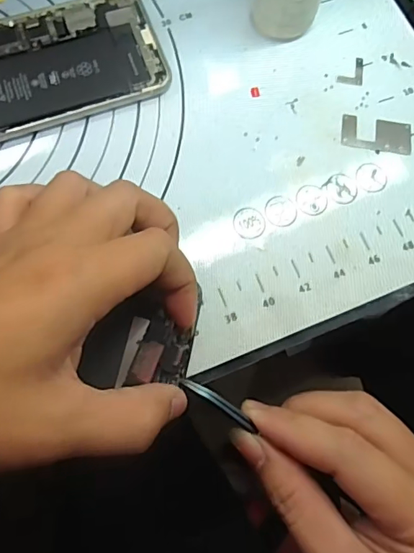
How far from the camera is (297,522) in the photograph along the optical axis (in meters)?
0.223

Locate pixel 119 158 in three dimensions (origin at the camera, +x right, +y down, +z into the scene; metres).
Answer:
(-0.047, -0.064, 0.254)

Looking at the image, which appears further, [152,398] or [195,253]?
[195,253]

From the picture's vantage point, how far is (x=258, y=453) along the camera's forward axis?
237 millimetres

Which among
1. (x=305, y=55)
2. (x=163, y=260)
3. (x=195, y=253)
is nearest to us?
(x=163, y=260)

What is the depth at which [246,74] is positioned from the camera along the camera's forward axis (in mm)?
270

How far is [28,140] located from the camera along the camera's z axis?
252mm

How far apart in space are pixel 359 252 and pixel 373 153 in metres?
0.057

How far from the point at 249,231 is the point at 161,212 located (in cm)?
5.2

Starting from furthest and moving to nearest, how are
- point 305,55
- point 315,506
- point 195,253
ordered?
1. point 305,55
2. point 195,253
3. point 315,506

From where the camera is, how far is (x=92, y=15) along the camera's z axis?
0.265m

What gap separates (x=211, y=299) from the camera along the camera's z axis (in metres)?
0.243

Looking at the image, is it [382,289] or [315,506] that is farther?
[382,289]

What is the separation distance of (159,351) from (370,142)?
0.523ft

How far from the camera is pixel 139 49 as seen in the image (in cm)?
26.1

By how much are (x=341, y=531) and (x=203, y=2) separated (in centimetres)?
28.1

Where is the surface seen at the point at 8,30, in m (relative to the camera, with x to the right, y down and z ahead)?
(-0.115, -0.142, 0.259)

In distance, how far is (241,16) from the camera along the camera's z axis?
0.277 metres

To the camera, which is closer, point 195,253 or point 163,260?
point 163,260

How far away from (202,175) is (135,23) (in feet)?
0.331

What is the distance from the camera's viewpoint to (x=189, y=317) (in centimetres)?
22.8

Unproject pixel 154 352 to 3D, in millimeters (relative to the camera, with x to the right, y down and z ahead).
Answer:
(-24, 32, 226)

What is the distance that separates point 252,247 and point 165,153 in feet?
0.227
